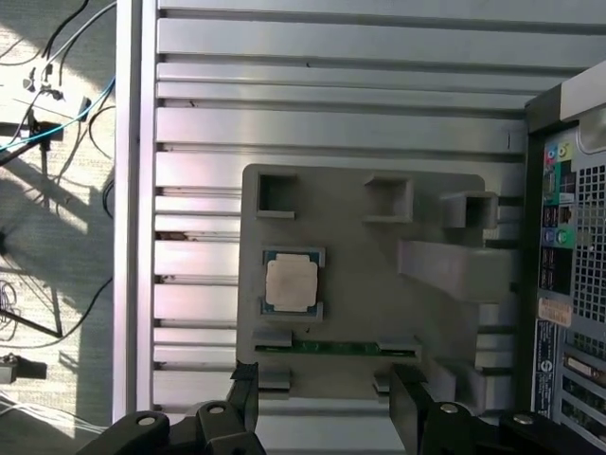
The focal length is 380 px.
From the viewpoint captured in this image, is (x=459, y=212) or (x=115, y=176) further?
(x=115, y=176)

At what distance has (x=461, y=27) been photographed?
0.34 m

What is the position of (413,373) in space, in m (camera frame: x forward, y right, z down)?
(0.143, 0.043, 0.054)

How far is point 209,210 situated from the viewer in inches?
13.30

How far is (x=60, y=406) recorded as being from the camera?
3.872 ft

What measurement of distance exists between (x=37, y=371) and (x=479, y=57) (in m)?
1.44

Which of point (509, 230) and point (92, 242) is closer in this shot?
point (509, 230)

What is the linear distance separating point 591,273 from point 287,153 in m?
0.26

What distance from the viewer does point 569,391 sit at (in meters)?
0.30

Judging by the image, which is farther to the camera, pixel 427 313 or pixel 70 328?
pixel 70 328

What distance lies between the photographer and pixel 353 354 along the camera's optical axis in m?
0.32

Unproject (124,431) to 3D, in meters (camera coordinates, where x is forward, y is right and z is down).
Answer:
(0.095, -0.045, 0.051)

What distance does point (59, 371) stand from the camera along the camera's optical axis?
46.35 inches

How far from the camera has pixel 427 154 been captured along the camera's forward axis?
34.0cm

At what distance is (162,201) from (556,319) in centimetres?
34.9

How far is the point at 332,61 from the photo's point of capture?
0.34 metres

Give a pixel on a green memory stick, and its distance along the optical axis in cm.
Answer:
(336, 348), 32.6 cm

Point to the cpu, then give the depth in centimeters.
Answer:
[292,281], 31.9 centimeters

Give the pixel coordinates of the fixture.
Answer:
(369, 223)

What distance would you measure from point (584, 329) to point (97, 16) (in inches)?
55.82
